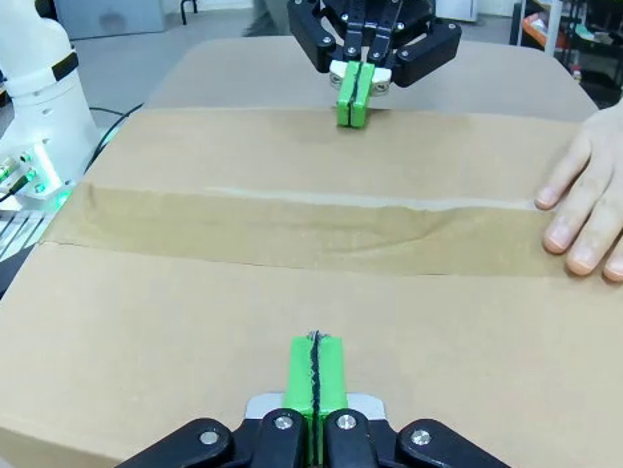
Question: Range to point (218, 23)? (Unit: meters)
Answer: Roughly 3.578 meters from the viewpoint.

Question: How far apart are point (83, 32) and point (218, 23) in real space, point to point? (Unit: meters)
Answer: Somewhere around 1.222 meters.

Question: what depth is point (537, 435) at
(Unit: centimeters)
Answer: 13.5 centimeters from the camera.

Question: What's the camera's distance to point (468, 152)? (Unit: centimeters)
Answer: 26.0 centimeters or so.

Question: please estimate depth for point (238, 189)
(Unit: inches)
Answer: 9.7 inches or so.

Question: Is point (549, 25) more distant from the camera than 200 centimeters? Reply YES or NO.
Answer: YES

